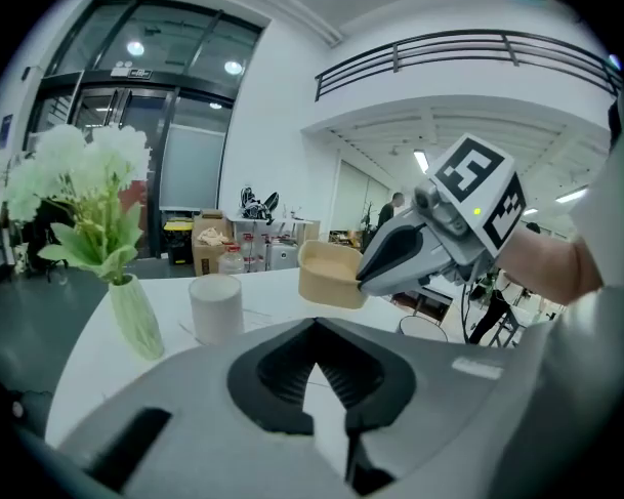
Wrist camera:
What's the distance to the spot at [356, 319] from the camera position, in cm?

I'd estimate 33.8 centimeters.

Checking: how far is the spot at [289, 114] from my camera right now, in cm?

I'd say 217.7 centimeters.

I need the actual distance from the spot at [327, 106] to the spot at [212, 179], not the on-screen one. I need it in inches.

Around 87.8 inches, point to point.

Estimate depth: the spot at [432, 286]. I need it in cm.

Depth: 128.8 centimeters.

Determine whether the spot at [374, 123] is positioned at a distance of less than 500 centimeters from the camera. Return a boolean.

true

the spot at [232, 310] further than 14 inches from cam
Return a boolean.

false

